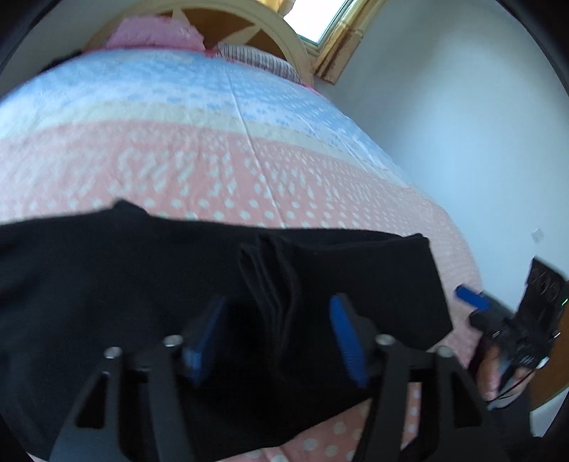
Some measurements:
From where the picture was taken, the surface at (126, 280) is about 10.3 centimetres away.
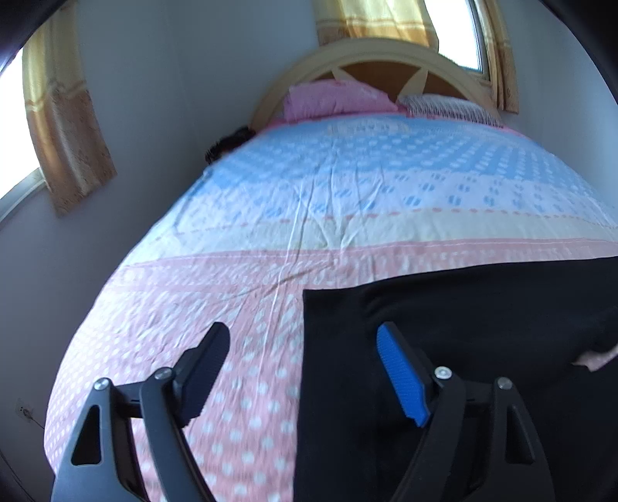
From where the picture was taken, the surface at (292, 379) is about 16.8 centimetres away.
